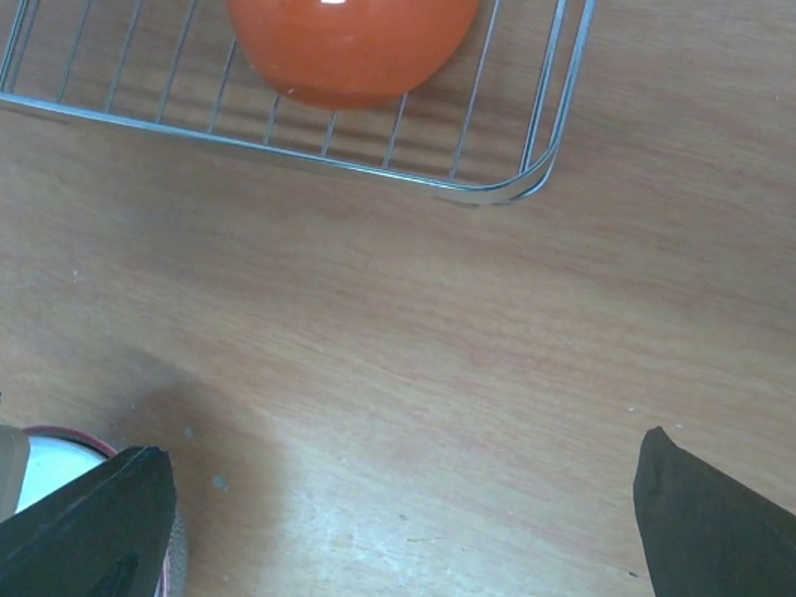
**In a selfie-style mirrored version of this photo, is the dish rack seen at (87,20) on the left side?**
No

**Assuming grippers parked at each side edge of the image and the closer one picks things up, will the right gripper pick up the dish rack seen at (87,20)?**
No

